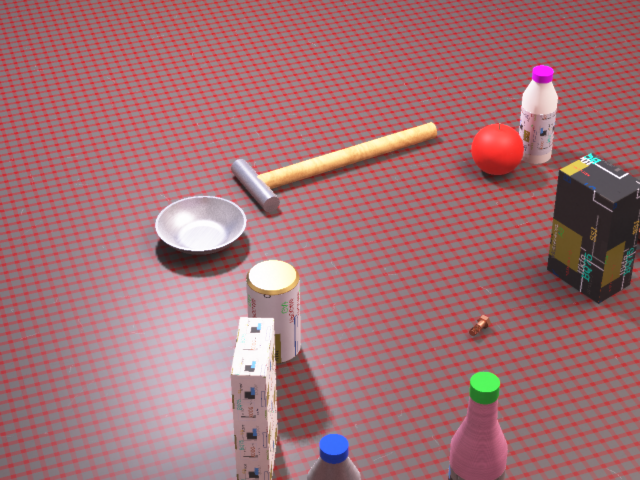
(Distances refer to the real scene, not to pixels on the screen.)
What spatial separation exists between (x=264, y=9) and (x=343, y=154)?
0.52 metres

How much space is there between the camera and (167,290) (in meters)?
1.88

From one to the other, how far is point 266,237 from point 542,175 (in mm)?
438

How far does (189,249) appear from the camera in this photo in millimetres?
1905

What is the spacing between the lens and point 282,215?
201.7cm

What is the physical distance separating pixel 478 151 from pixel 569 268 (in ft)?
0.90

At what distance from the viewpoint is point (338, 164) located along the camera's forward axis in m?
2.10

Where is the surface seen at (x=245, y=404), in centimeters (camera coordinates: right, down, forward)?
(-8.1, 17.9, 151.3)

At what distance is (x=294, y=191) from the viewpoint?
2.06 meters

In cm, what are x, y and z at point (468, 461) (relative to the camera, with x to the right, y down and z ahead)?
(15.4, 23.0, 143.9)

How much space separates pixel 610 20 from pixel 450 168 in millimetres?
560

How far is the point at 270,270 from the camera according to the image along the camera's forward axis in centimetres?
172.2

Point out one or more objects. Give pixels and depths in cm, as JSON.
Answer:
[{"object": "box", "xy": [254, 399], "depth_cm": 150.8}, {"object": "bottle", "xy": [538, 116], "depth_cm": 206.6}]

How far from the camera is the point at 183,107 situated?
2250 millimetres

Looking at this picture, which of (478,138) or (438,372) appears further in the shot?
(478,138)

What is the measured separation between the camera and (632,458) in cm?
163.4

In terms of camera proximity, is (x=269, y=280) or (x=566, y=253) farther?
(x=566, y=253)

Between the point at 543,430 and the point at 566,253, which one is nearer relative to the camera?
the point at 543,430
